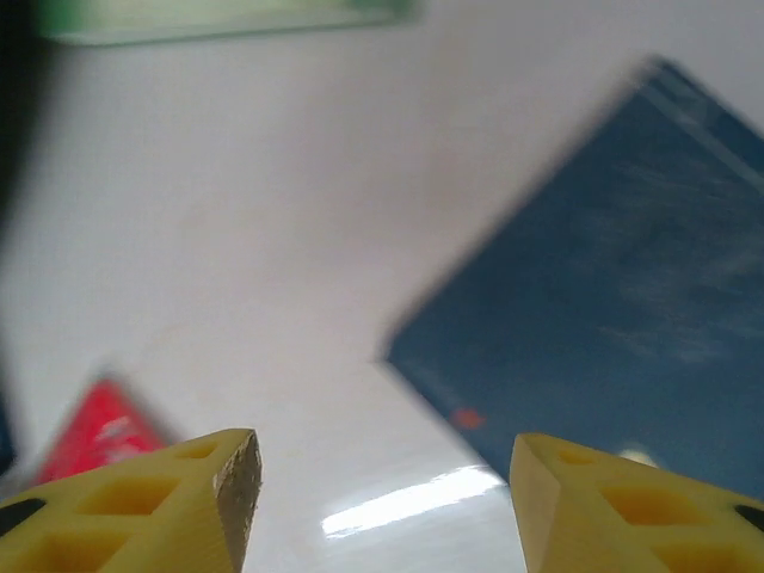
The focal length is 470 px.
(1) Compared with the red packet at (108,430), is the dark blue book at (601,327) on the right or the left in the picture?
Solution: right
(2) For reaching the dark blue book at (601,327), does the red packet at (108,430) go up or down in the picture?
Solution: up
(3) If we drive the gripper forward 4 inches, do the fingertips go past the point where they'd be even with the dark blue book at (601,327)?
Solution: yes
